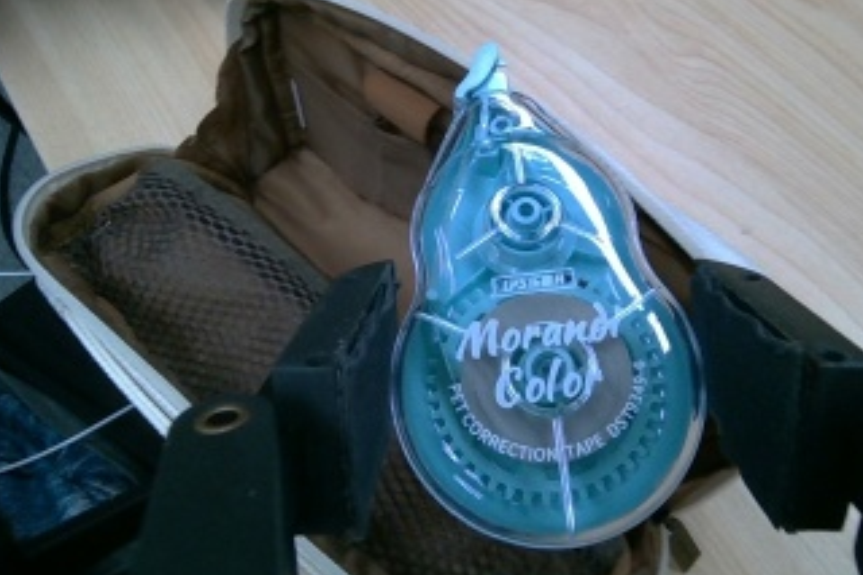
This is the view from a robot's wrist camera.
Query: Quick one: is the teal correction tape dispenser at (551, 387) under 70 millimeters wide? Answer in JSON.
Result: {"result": true}
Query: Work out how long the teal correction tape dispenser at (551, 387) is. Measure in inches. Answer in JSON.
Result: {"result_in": 2.4}
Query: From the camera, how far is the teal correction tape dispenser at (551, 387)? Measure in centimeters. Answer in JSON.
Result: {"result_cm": 7.7}
